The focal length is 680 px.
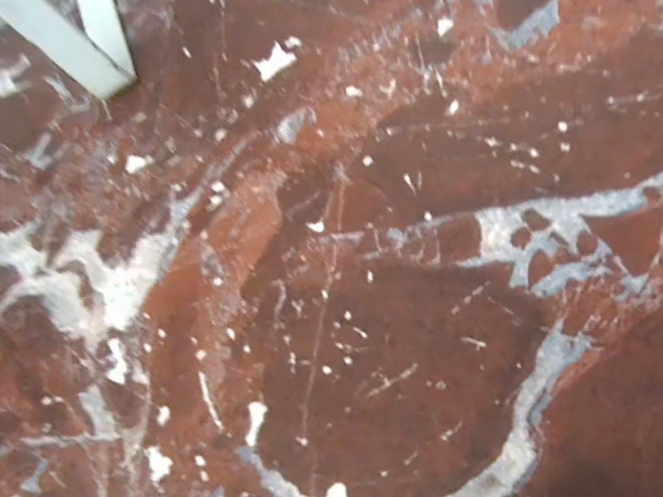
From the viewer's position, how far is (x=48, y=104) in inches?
10.02

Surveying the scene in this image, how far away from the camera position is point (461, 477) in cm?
14.1

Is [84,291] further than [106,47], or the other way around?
[106,47]

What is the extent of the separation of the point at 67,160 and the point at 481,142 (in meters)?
0.134

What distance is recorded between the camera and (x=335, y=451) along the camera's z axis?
0.157 metres

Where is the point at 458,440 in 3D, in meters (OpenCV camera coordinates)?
(0.028, 0.040, 0.145)

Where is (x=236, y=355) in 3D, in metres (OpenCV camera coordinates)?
(-0.023, 0.027, 0.181)

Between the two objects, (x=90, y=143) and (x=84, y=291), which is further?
(x=90, y=143)

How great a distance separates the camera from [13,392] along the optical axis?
21.1 cm

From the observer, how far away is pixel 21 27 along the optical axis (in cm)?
21.4

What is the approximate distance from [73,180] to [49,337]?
0.156 ft

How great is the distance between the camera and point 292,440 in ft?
0.539

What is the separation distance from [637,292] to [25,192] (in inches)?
7.48

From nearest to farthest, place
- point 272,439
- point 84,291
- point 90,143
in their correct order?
point 272,439, point 84,291, point 90,143

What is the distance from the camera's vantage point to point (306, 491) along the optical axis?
157mm

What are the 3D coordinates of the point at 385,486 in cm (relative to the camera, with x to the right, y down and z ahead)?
(1.2, 5.0, 14.8)

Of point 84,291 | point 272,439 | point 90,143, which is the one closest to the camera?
point 272,439

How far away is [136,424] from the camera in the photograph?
187 mm

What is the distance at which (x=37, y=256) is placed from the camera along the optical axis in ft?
0.751

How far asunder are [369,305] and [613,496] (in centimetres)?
7.2

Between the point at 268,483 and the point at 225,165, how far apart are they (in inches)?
3.44
